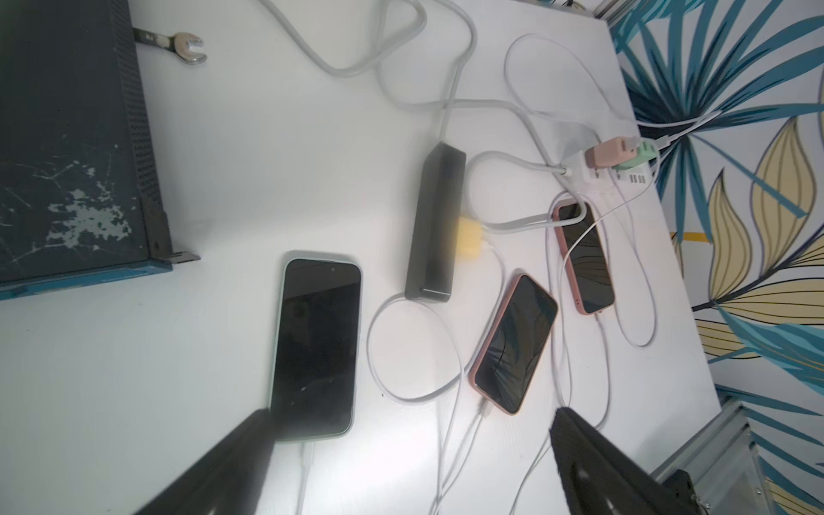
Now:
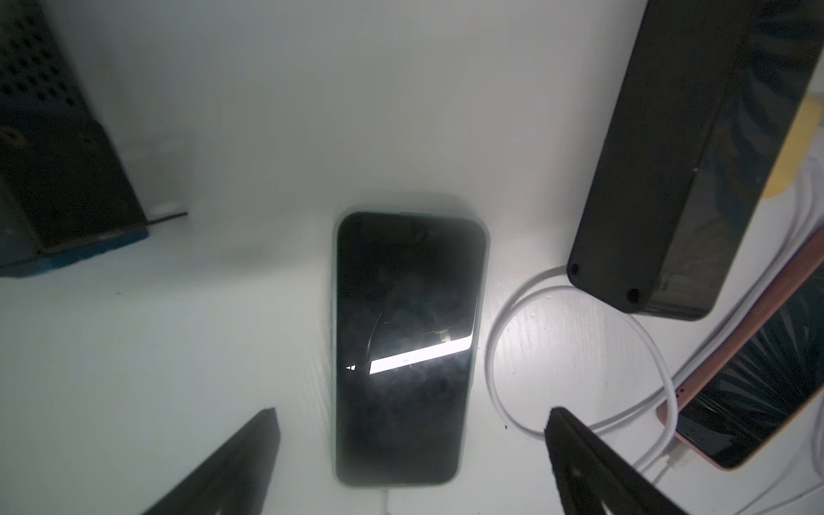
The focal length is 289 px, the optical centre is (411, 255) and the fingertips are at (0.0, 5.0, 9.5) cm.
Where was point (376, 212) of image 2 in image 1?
[305, 259]
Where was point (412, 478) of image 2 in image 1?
[320, 432]
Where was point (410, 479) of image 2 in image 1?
[319, 433]
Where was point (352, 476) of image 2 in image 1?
[282, 433]
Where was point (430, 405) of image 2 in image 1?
[332, 377]
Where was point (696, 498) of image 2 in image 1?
[503, 441]
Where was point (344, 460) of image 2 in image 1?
[277, 422]
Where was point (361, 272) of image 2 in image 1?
[296, 292]
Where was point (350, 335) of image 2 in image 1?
[287, 329]
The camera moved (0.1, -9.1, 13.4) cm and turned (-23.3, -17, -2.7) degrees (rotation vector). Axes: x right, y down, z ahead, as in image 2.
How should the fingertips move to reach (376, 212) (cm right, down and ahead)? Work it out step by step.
In image 1: (305, 259)
Lens distortion: small
Without the rotation = (305, 259) rotated by (23.3, 17, 2.7) degrees = (394, 135)
Shift in y = 135 - 212 = -77 px
Pixels from centre = 135 - 255 = -120 px
Depth = (focal length * move down - pixels from centre * move ahead) / shift = (289 * (-9.1) - (-120) * 13.4) / (-77) = (-2629.9 - (-1608)) / (-77) = -1021.9 / (-77) = 13.3 cm
Right of the camera: about -1.6 cm
Down from the camera: about -1.8 cm
From the fingertips = (right, down, depth) - fingertips = (-1.6, -1.8, 13.3) - (0.0, 5.0, 9.5) = (-1.6, -6.8, 3.8) cm
Between the fingers? no
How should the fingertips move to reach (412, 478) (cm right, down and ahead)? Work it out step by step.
In image 1: (320, 432)
Lens distortion: small
Without the rotation = (320, 432) rotated by (23.3, 17, 2.7) degrees = (411, 290)
Shift in y = 290 - 478 = -188 px
Pixels from centre = 290 - 255 = 35 px
Depth = (focal length * move down - pixels from centre * move ahead) / shift = (289 * (-9.1) - 35 * 13.4) / (-188) = (-2629.9 - 469) / (-188) = -3098.9 / (-188) = 16.5 cm
Right of the camera: about 0.1 cm
Down from the camera: about 12.0 cm
From the fingertips = (right, down, depth) - fingertips = (0.1, 12.0, 16.5) - (0.0, 5.0, 9.5) = (0.1, 7.0, 7.0) cm
Between the fingers? no
